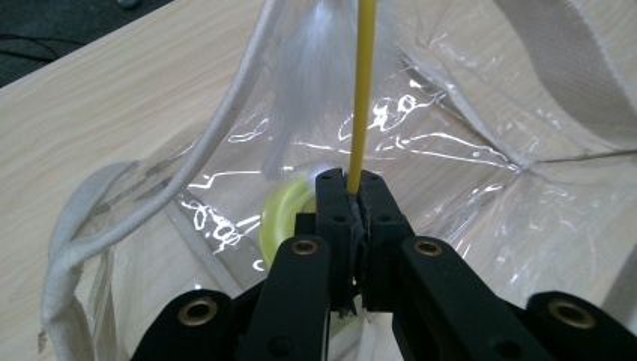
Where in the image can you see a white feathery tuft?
(320, 68)

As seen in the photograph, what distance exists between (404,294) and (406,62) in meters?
0.268

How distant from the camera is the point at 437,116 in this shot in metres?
0.286

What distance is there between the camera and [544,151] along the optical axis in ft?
0.914

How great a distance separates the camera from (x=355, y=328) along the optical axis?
223mm

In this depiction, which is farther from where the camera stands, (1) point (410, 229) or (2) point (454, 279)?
(1) point (410, 229)

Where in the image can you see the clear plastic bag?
(467, 172)

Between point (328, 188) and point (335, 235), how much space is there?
29 mm

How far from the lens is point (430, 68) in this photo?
29.5 centimetres

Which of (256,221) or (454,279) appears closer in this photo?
(454,279)

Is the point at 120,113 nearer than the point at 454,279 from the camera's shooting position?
No

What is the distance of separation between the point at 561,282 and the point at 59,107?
439 millimetres

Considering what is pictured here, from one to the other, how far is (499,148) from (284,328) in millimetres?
278

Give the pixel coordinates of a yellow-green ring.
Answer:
[281, 218]

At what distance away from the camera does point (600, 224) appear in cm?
25.9

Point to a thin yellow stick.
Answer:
(364, 83)

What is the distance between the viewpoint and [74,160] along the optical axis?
0.271 metres

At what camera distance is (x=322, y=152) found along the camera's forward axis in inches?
10.87

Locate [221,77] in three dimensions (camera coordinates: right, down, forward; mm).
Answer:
(-89, -95, 300)

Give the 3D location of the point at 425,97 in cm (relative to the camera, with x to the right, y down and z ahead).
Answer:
(9.6, -7.5, 29.1)

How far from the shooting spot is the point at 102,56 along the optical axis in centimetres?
30.6
